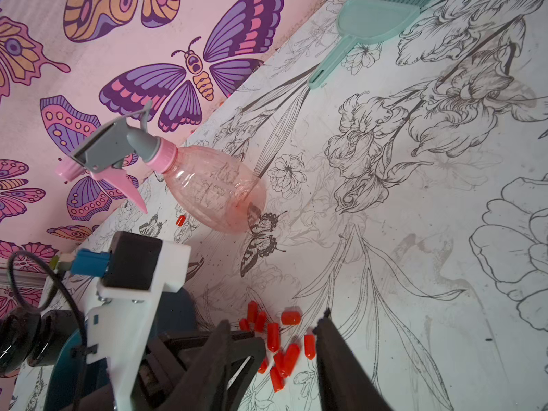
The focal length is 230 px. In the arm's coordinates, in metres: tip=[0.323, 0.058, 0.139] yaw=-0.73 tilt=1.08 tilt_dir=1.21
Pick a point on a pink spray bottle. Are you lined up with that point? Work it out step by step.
Pink spray bottle: pixel (216, 189)
Spot straight below the gripper: (364, 336)
Error right in the image ≈ -0.108 m
Error up in the image ≈ 0.127 m
Image right, in the arm's axes = (cos(yaw), sin(yaw)) = (cos(-0.73), sin(-0.73)) = (0.745, -0.667)
Image up, in the arm's axes = (-sin(yaw), cos(yaw)) = (0.667, 0.745)
Move = error right × image right + error up × image up = -0.108 × (0.745, -0.667) + 0.127 × (0.667, 0.745) = (0.004, 0.167) m
Goal = tip + move = (0.323, 0.058) + (0.004, 0.167) = (0.327, 0.225) m
Length of the move = √(0.004² + 0.167²) = 0.167 m
Lined up (within 0.02 m)? 0.167 ≥ 0.02, so no
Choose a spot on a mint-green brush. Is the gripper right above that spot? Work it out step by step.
Mint-green brush: pixel (370, 20)
Spot straight below the gripper: (364, 336)
Error right in the image ≈ 0.075 m
Error up in the image ≈ 0.337 m
Image right, in the arm's axes = (cos(yaw), sin(yaw)) = (cos(-0.73), sin(-0.73)) = (0.745, -0.667)
Image up, in the arm's axes = (-sin(yaw), cos(yaw)) = (0.667, 0.745)
Move = error right × image right + error up × image up = 0.075 × (0.745, -0.667) + 0.337 × (0.667, 0.745) = (0.281, 0.201) m
Goal = tip + move = (0.323, 0.058) + (0.281, 0.201) = (0.604, 0.259) m
Length of the move = √(0.281² + 0.201²) = 0.345 m
Lined up (within 0.02 m)? 0.345 ≥ 0.02, so no
